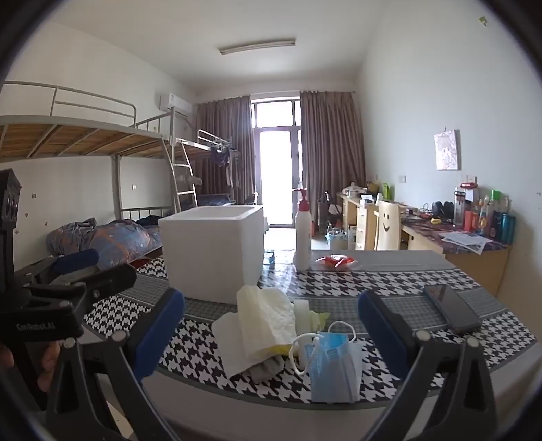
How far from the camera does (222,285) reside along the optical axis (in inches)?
13.96

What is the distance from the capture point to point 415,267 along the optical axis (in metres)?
0.465

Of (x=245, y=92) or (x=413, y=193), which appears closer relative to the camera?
(x=413, y=193)

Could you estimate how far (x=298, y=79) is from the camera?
350.8 cm

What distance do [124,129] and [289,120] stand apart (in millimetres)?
3239

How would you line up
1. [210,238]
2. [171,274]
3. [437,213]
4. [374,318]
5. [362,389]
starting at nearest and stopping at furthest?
1. [374,318]
2. [362,389]
3. [210,238]
4. [171,274]
5. [437,213]

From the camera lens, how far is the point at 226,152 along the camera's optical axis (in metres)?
3.111

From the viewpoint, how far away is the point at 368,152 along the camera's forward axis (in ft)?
10.678

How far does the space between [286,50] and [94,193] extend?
11.237ft

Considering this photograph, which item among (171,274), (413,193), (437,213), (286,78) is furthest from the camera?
(286,78)

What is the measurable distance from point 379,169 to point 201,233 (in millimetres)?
3097

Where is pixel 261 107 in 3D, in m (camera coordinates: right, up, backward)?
(-0.192, 2.337, -3.897)

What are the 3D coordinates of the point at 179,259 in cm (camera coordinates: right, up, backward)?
(-17.0, -7.2, -36.0)

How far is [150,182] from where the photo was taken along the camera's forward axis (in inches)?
113.63

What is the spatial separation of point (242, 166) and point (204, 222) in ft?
12.380

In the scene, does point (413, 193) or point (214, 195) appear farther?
point (214, 195)

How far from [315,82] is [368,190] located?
7.996 ft

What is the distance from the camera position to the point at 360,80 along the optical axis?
2969 millimetres

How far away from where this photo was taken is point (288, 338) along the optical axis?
21.7 cm

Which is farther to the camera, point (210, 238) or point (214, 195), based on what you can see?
point (214, 195)

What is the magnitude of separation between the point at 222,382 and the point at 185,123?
4420 mm

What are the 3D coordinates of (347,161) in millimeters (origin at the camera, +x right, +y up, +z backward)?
(1428, 1106, -3632)

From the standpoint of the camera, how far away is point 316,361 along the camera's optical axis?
0.510ft
